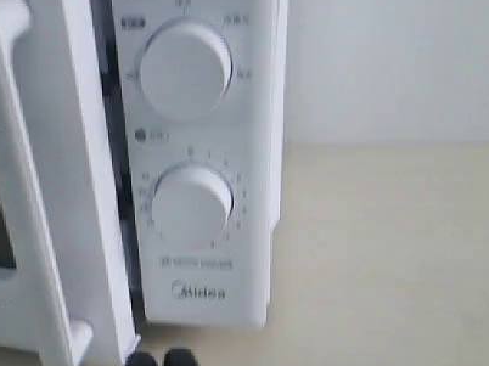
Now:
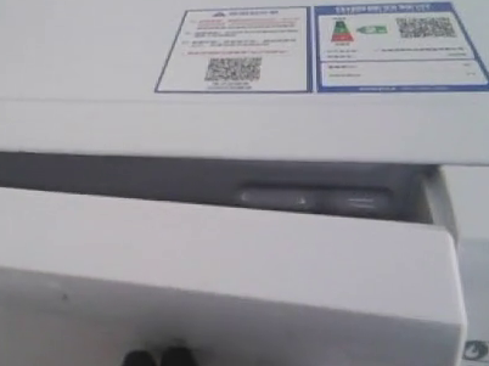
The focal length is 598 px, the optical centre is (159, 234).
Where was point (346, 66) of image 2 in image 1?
out of view
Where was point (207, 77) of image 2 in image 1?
out of view
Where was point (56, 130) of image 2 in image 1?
out of view
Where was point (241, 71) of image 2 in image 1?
out of view
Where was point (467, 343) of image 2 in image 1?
out of view
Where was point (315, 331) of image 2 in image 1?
out of view
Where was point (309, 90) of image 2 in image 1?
out of view
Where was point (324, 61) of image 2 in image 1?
out of view
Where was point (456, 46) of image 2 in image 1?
out of view
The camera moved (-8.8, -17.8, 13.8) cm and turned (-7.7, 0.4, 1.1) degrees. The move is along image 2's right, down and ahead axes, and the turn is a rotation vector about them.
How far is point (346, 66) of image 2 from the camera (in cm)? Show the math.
In image 1: out of view, so can't triangulate
Estimated depth ≈ 17.8 cm
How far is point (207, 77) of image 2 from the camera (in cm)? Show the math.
In image 1: out of view, so can't triangulate
Estimated depth ≈ 18.2 cm
